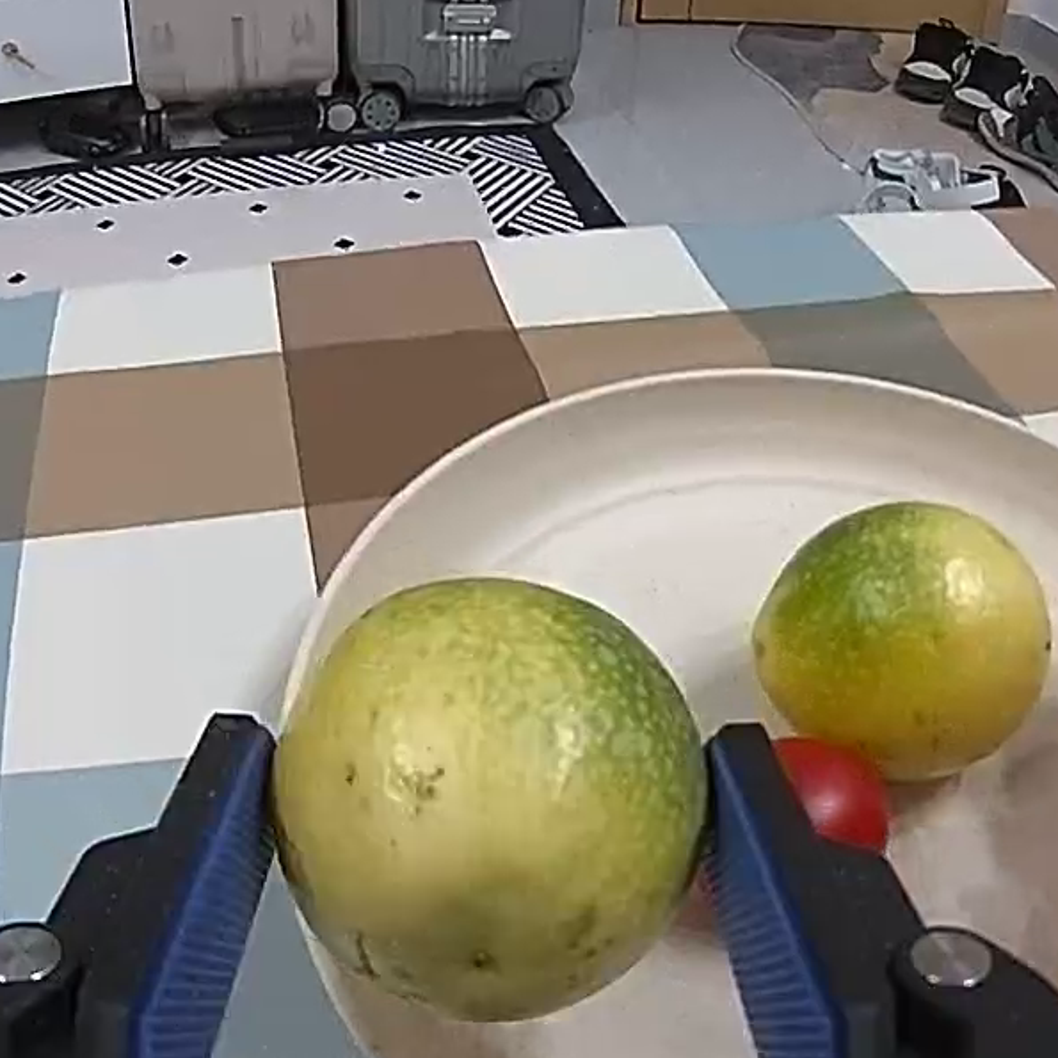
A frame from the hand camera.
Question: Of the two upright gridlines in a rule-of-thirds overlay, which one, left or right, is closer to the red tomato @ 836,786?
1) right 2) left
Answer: 1)

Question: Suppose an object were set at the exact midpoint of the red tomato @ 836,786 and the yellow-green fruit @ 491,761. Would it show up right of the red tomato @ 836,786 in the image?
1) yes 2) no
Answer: 2)

